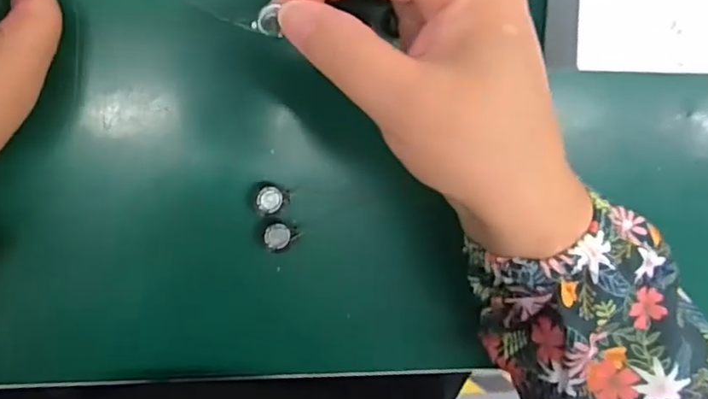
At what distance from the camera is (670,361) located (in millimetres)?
244

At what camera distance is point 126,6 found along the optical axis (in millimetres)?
249

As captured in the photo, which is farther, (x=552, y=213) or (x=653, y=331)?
(x=653, y=331)

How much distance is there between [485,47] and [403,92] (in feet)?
0.09

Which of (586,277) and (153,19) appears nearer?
(586,277)

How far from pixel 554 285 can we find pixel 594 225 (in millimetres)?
26

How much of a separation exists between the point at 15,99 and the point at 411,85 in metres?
0.14

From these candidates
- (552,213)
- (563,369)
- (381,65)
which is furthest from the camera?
(563,369)

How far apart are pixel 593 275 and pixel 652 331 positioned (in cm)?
4.8

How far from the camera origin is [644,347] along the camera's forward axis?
0.24 metres

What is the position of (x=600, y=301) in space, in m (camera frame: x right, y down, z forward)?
(0.085, 0.035, 0.216)

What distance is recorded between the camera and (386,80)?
6.73 inches

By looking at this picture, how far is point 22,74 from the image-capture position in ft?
0.58

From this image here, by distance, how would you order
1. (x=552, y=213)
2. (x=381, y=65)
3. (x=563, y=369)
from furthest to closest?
1. (x=563, y=369)
2. (x=552, y=213)
3. (x=381, y=65)

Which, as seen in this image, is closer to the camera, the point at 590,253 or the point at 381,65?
the point at 381,65

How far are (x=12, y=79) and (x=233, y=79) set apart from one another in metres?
0.12

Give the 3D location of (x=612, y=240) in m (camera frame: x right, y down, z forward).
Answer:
(0.091, 0.014, 0.218)

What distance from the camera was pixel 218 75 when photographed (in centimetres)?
27.8

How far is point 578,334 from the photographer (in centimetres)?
21.7

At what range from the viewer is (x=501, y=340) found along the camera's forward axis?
0.884ft

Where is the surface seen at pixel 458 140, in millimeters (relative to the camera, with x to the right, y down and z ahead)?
(31, -19, 180)

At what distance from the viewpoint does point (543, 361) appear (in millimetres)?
239
